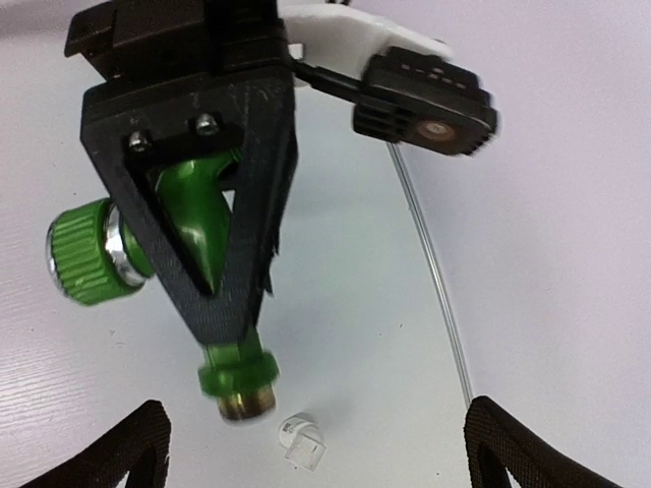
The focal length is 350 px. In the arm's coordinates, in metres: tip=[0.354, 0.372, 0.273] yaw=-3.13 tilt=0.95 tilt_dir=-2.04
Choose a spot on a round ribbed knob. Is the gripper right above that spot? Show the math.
Round ribbed knob: pixel (79, 263)
Where the gripper would land: (170, 376)
Gap right in the image ~ -0.073 m
Gap up in the image ~ 0.044 m
Image right, in the arm's axes = (cos(yaw), sin(yaw)) = (cos(-3.13), sin(-3.13)) = (-1.000, -0.012)
Image up, in the arm's axes = (-sin(yaw), cos(yaw)) = (0.012, -1.000)
Move = gap right * image right + gap up * image up = -0.073 * (-1.000, -0.012) + 0.044 * (0.012, -1.000) = (0.074, -0.043) m
Goal = tip + move = (0.354, 0.372) + (0.074, -0.043) = (0.428, 0.329) m
Distance to move = sqrt(0.074**2 + (-0.043)**2) = 0.086 m
Lined up (within 0.02 m)? 0.086 >= 0.02, so no
